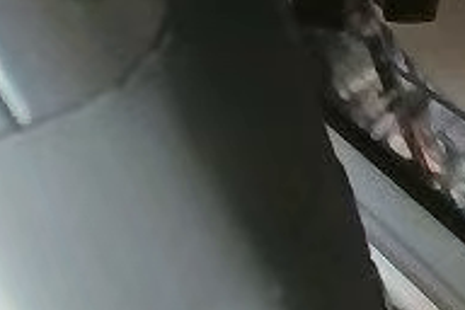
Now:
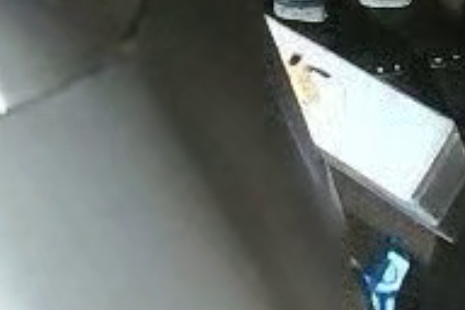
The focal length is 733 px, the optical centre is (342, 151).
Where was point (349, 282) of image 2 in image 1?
on the gripper
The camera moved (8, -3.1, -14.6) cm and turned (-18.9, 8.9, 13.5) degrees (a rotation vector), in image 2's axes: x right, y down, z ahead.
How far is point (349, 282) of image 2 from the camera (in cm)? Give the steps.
Same point in image 1: it moves with the camera, so can't triangulate
Depth by eye ~ 8.5 cm
